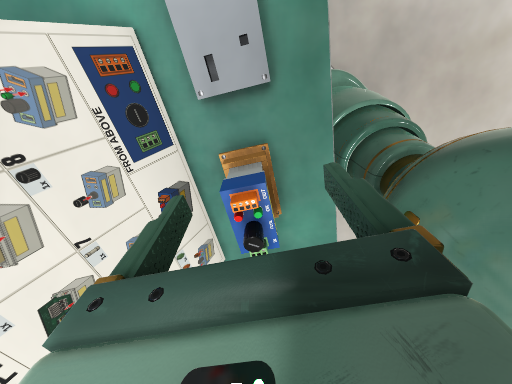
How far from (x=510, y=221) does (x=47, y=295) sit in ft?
1.52

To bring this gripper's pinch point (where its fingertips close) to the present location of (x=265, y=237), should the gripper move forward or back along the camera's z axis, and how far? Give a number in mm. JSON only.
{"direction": "forward", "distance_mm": 139}

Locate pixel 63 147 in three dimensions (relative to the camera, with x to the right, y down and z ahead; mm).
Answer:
(-199, -46, 210)

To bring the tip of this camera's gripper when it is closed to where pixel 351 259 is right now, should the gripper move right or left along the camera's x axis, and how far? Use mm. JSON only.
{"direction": "right", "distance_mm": 28}

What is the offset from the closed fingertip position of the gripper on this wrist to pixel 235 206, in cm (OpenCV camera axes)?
(-2.3, 1.8, 8.9)

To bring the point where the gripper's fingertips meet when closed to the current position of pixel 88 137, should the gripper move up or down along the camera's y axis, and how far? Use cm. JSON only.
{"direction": "up", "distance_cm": 6.0}

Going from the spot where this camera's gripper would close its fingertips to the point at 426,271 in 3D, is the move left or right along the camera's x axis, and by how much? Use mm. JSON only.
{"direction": "right", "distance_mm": 43}

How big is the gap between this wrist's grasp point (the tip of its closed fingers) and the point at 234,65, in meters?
0.20

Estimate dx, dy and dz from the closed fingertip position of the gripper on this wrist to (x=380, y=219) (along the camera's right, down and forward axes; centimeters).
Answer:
(5.3, 1.2, -6.9)

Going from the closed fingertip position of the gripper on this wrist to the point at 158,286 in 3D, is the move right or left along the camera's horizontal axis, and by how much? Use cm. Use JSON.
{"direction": "left", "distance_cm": 2.9}

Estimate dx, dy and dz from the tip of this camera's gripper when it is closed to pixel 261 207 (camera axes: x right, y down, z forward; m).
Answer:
(0.009, 0.021, 0.113)

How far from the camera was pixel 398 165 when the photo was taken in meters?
0.45

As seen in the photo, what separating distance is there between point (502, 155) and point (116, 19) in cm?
46.8

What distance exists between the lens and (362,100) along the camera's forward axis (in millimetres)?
606

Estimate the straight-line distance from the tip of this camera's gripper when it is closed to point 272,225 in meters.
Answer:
0.14

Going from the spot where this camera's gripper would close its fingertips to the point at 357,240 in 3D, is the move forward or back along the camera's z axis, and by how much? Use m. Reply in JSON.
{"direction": "back", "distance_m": 0.091}

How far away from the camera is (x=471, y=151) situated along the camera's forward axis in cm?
23.9

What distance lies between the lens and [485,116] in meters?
1.13

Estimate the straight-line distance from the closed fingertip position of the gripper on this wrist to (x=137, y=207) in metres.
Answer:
0.21

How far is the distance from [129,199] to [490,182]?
41.8cm
